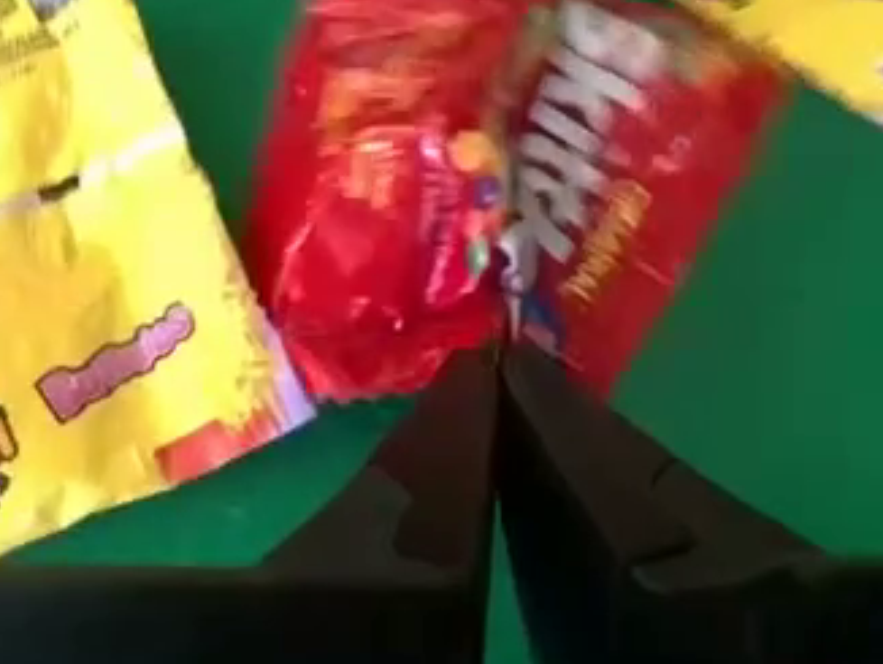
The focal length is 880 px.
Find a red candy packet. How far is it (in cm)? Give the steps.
Position in the image: (518, 117)
Edges: (271, 125), (683, 270)
Size in the image = √((683 − 271)² + (270 − 125)²) = 437 px
Real size ≈ 6.2 cm
Depth = focal length × real size ÷ size in the image = 880 × 6.2 ÷ 437 = 12.5 cm
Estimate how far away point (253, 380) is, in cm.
11.9
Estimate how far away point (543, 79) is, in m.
0.12
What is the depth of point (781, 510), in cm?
12.0
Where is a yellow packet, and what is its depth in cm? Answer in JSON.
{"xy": [39, 340], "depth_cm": 12.2}
